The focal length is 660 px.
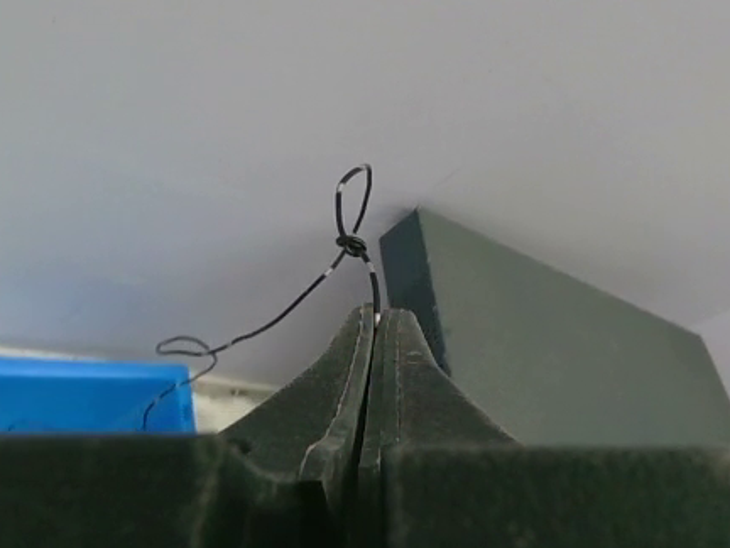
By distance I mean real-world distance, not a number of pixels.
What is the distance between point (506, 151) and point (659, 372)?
0.964ft

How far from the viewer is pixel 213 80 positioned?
33.3cm

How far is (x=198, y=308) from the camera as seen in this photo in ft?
1.765

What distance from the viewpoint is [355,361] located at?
0.108m

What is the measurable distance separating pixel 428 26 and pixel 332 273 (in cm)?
24.4

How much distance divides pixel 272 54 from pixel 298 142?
0.070 metres

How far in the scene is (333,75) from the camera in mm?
344

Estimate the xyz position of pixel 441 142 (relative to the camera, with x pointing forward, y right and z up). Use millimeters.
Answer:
(412, 49, 83)

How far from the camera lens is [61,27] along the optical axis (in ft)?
0.952

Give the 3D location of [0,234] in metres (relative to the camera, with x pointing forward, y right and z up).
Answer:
(0.410, -0.218, 0.024)

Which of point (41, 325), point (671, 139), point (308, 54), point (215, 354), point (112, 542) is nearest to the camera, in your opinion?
point (112, 542)

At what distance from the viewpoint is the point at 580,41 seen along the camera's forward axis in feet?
1.159

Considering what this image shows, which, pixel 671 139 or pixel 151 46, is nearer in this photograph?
pixel 151 46

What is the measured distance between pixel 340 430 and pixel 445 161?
0.364m

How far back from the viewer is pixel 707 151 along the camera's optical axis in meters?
0.475

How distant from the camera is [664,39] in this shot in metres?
0.363

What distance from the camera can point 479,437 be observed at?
0.078 metres

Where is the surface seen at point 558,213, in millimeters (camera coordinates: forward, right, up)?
(517, 155, 48)

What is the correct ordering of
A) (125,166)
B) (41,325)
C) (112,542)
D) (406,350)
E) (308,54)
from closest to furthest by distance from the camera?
(112,542), (406,350), (308,54), (125,166), (41,325)

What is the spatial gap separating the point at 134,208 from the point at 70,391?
13.2cm

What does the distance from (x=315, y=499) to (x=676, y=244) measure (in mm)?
639

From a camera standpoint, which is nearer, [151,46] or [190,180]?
[151,46]

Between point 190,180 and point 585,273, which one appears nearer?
point 190,180
